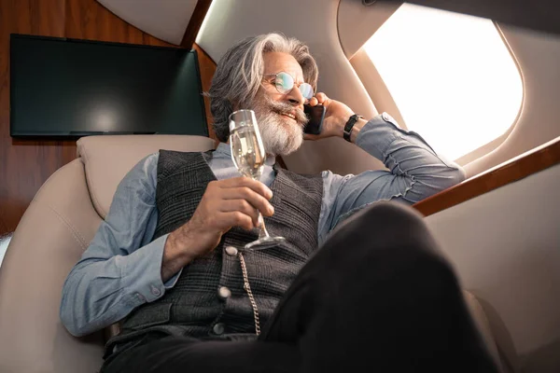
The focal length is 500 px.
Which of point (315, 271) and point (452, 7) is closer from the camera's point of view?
point (315, 271)

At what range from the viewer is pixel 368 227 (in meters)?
0.57

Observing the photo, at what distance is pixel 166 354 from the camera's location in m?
0.66

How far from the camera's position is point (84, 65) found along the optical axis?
2445 mm

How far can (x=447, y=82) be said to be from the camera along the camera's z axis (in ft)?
5.37

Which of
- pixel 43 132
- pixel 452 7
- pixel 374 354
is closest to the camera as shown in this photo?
pixel 374 354

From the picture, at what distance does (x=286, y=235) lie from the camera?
1.25 m

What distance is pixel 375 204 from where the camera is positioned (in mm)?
611

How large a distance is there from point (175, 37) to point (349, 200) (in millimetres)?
1665

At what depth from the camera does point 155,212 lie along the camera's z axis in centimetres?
134

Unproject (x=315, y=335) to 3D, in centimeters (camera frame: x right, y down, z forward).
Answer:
(4, 16, 53)

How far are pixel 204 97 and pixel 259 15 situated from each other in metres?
0.67

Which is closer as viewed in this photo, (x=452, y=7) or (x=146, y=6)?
(x=452, y=7)

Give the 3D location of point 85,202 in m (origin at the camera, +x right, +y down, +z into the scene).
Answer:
(-0.57, 0.05, 1.46)

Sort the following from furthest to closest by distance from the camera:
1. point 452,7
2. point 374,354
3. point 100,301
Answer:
point 452,7
point 100,301
point 374,354

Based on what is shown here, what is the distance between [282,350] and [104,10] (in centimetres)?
254

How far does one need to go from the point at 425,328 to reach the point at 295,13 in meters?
1.68

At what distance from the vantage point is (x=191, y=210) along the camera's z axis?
3.98ft

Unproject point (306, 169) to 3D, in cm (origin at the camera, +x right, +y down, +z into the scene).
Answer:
(12, -7, 217)

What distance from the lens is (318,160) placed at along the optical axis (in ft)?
6.79

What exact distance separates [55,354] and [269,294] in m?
0.48

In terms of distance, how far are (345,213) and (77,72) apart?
1638 millimetres

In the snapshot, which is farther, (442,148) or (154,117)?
(154,117)
